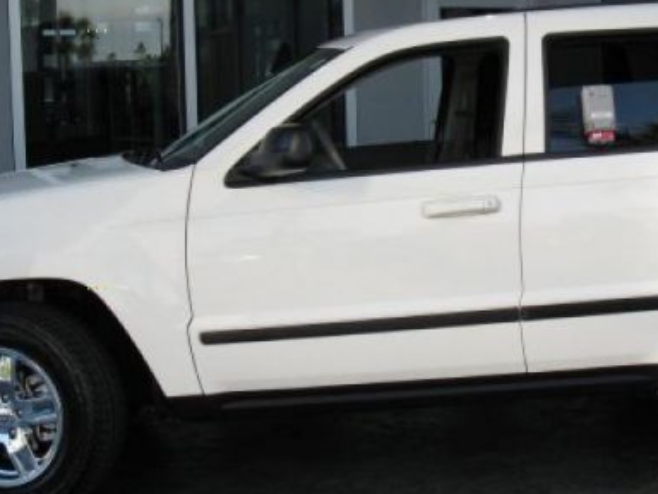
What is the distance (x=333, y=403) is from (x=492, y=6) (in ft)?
23.9

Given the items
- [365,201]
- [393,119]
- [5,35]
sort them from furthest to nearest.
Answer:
1. [5,35]
2. [393,119]
3. [365,201]

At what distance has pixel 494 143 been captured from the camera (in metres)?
5.89

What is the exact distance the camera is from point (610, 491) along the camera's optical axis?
19.8 feet

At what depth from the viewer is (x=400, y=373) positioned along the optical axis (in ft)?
19.0

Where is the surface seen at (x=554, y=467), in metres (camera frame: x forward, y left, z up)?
(6.42, -0.97, -0.95)

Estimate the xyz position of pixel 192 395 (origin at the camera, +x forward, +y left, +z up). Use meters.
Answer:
(5.83, 0.52, -0.57)

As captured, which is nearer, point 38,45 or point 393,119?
point 393,119

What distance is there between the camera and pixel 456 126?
6115 millimetres

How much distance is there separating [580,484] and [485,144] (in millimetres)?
1462

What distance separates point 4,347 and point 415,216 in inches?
64.6

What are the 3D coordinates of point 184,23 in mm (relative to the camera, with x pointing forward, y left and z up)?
(11310, 1086, 1682)

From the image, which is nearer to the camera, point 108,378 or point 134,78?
point 108,378

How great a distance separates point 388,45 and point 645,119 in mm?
1076

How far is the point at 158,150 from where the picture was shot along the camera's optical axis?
6492 millimetres

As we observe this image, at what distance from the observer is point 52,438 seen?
19.3 ft

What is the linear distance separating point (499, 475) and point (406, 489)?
0.43m

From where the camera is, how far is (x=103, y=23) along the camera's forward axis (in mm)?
11162

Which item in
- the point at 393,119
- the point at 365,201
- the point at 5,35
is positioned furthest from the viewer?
the point at 5,35

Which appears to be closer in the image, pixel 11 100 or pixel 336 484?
pixel 336 484

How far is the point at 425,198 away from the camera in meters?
5.75

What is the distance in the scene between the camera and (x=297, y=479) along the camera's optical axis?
6.43 m

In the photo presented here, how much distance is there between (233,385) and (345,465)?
100 centimetres
